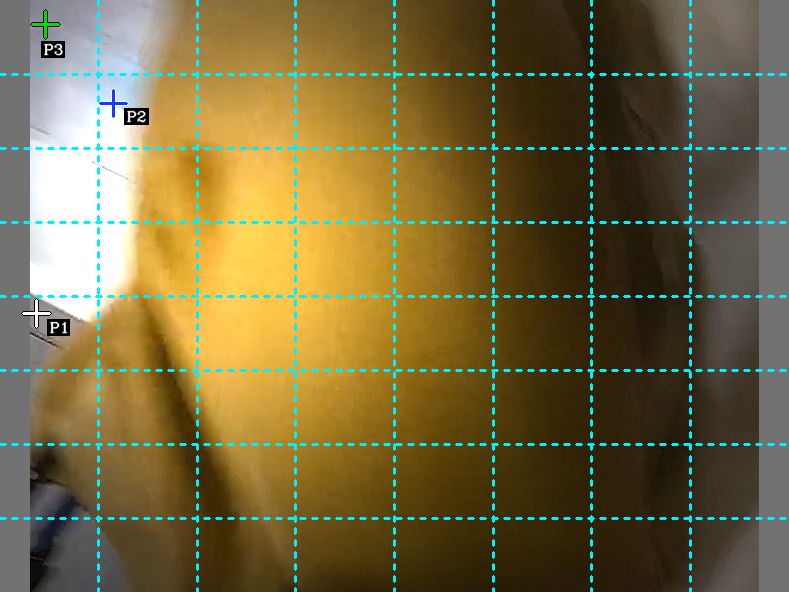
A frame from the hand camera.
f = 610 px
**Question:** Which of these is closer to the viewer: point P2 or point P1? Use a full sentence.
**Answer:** In the comparison between point P2 and point P1, the closer to the camera is point P2.

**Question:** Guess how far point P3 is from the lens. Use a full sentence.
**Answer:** The depth of point P3 is 29.9 centimeters.

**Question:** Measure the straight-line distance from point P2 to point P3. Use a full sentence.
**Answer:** The distance separating point P2 and point P3 is roughly 8.4 centimeters.

